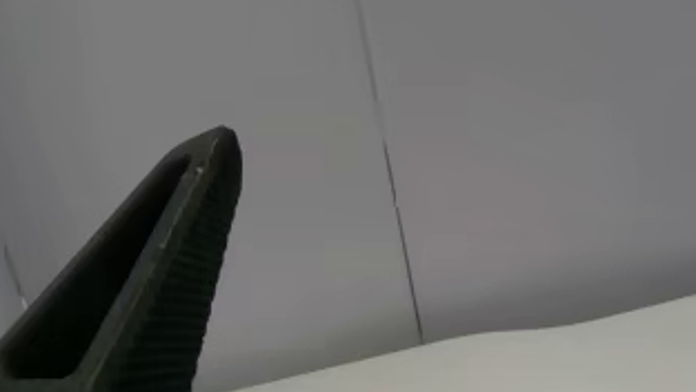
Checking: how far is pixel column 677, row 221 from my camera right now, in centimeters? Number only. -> 81.5
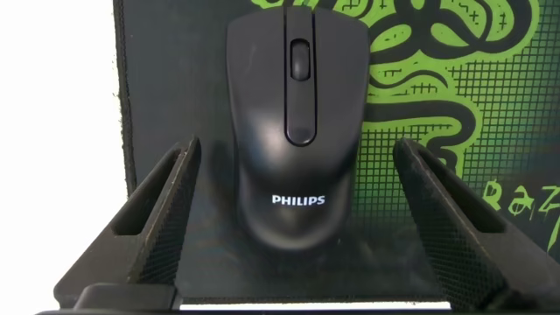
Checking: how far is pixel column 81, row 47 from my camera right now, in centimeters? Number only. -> 13.2
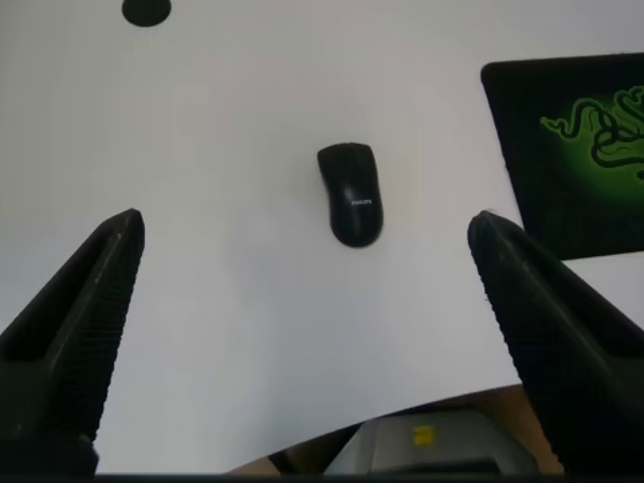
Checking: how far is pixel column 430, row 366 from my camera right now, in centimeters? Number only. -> 43.3
